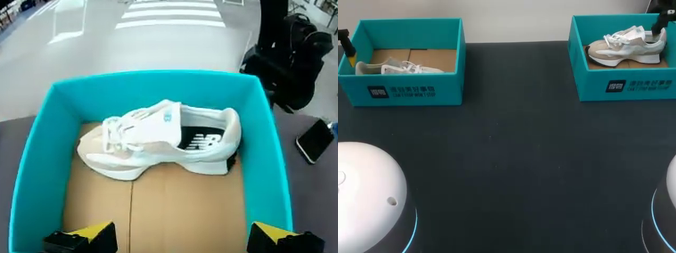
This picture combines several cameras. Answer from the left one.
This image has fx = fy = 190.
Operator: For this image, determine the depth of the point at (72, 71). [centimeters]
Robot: 104.3 centimeters.
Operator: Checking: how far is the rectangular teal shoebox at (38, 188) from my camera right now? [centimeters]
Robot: Maybe 24.5 centimeters.
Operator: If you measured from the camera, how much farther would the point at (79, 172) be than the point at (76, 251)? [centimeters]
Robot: 28.6 centimeters behind.
